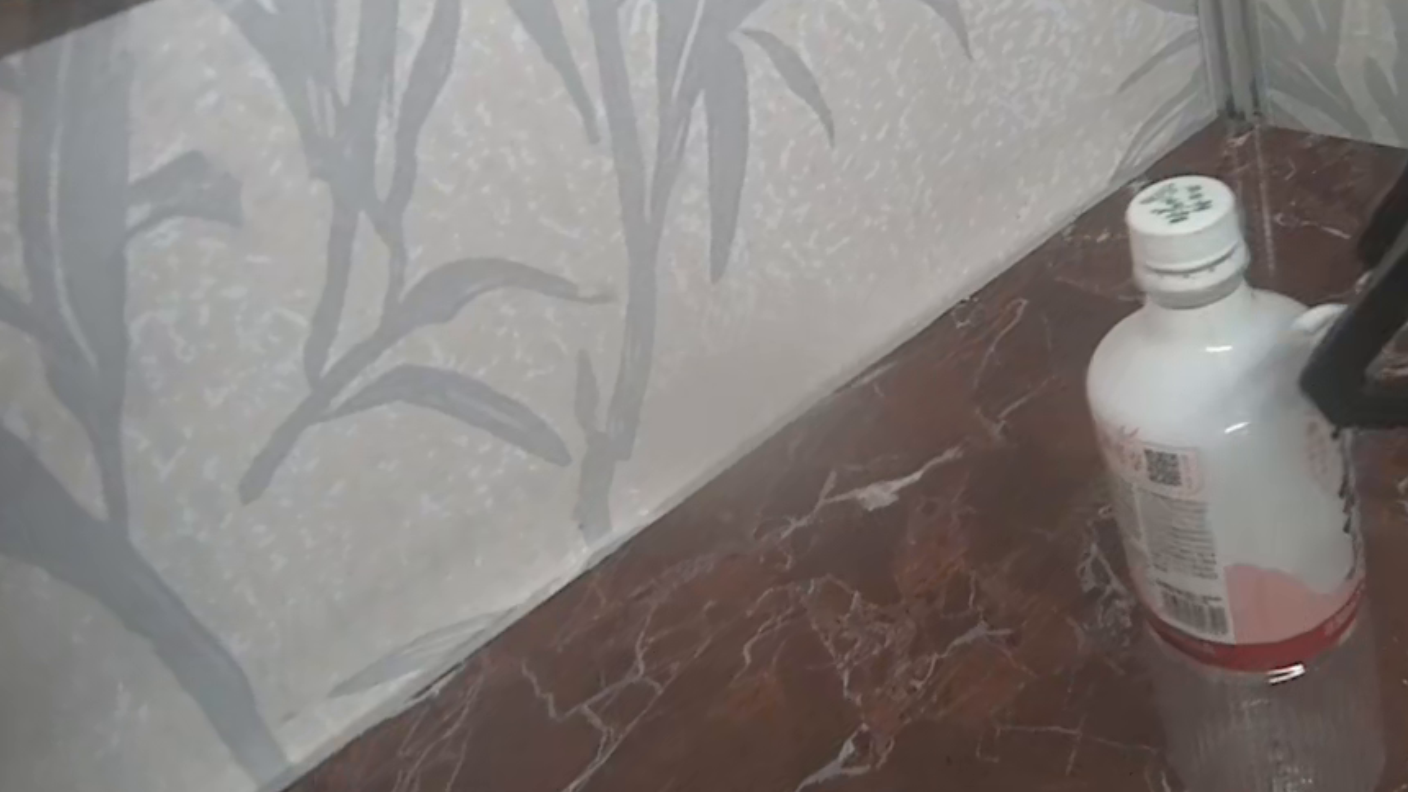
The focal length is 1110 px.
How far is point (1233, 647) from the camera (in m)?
0.339
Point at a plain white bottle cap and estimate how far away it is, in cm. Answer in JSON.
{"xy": [1191, 254], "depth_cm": 30.5}
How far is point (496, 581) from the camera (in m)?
0.649
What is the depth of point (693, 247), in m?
0.681
